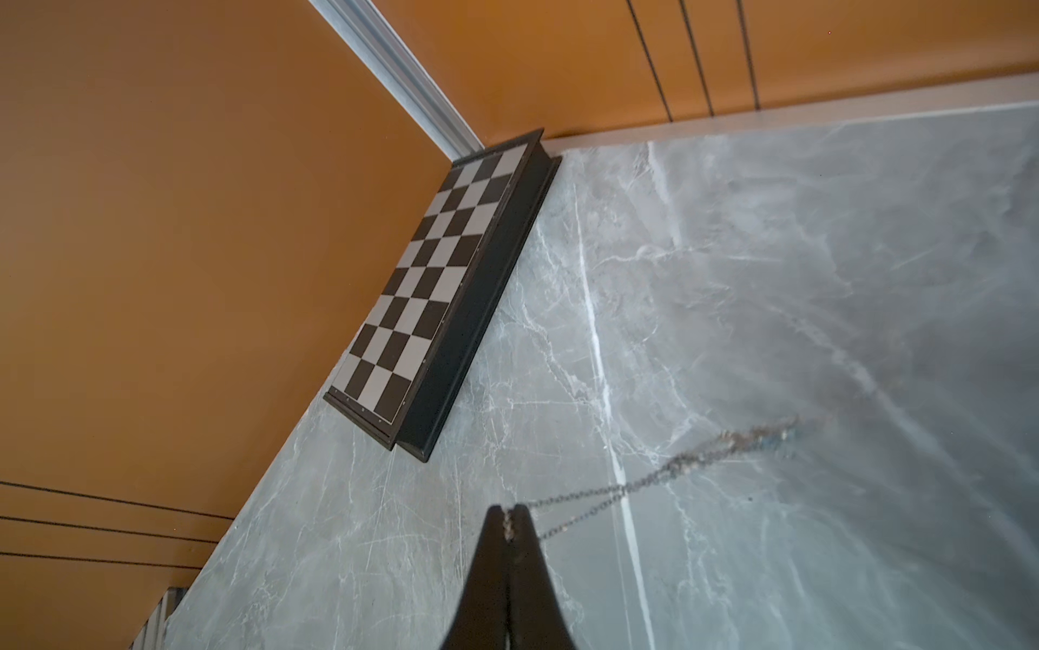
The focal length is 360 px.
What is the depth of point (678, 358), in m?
0.213
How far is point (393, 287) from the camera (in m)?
0.411
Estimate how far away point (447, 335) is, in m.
0.309
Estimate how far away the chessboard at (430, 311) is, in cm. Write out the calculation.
Real span ~ 31.0 cm
Edge pixels: (372, 436), (512, 140)
Span in pixels = sqrt((512 - 372)**2 + (436 - 140)**2) = 327 px
Distance = focal length * real span / span in pixels = 360 * 31.0 / 327 = 34.1 cm
